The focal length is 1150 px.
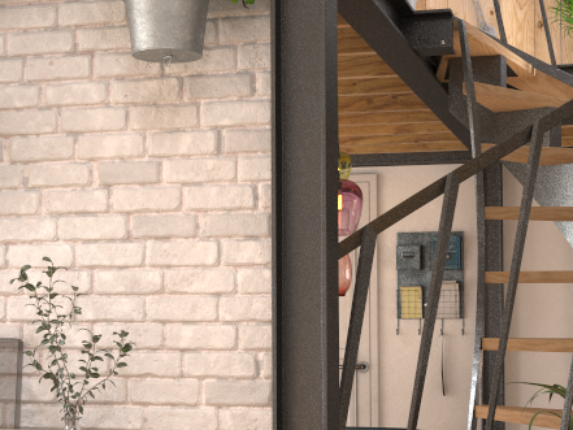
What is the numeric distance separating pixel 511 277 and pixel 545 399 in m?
4.59

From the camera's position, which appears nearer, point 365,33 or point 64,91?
point 64,91

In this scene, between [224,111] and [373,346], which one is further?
[373,346]

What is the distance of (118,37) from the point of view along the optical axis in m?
3.06

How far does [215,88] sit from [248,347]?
0.67 metres

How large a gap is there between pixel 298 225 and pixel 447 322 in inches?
189

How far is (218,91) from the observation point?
2972 mm

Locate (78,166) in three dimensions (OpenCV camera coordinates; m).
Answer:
(-0.55, -0.13, 3.06)

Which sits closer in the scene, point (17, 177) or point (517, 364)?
point (17, 177)

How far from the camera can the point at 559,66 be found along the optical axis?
5065mm

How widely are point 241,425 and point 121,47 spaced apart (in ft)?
3.39

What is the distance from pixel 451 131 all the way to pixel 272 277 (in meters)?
3.64

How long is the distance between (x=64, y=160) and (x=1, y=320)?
18.1 inches

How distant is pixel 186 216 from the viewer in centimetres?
297

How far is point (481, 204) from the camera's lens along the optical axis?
13.2ft

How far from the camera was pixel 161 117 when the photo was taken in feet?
9.88

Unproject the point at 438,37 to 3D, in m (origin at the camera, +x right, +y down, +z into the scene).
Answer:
(0.55, -0.64, 4.15)

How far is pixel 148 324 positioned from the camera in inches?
117

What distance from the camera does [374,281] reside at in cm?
761

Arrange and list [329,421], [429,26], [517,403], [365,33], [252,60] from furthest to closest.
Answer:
1. [517,403]
2. [429,26]
3. [365,33]
4. [252,60]
5. [329,421]

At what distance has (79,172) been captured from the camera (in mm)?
3063

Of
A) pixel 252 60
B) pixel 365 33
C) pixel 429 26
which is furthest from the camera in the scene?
pixel 429 26

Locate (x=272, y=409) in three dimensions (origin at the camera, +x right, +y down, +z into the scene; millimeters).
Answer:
(-35, 473, 2778)
